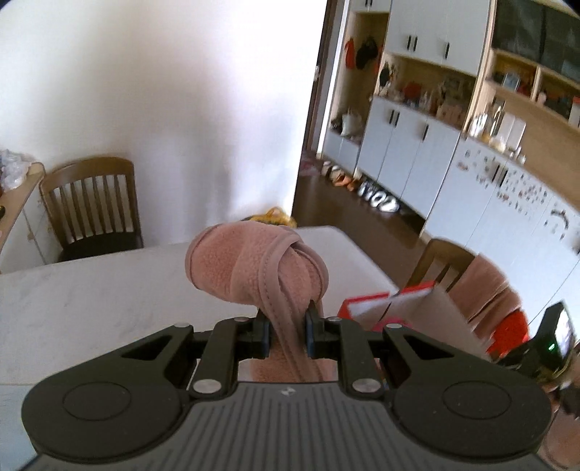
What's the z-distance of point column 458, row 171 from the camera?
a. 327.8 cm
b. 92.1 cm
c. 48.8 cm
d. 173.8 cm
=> d. 173.8 cm
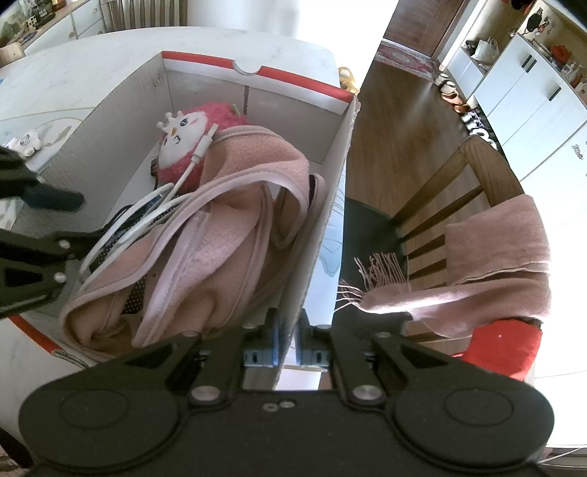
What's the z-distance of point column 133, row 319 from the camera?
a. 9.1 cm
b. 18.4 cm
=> b. 18.4 cm
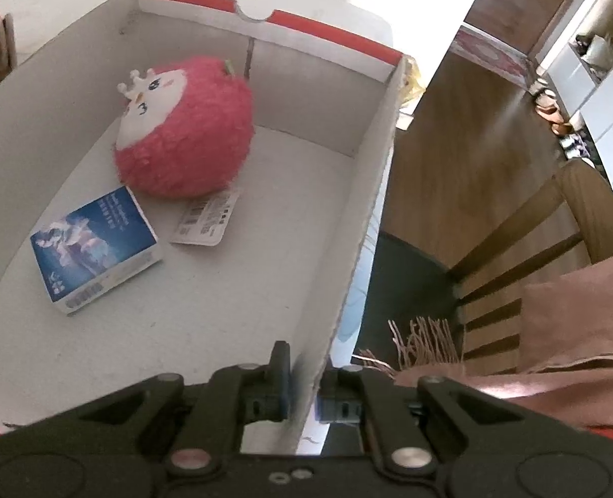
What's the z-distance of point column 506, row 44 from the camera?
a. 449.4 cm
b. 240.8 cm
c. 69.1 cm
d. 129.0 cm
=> b. 240.8 cm
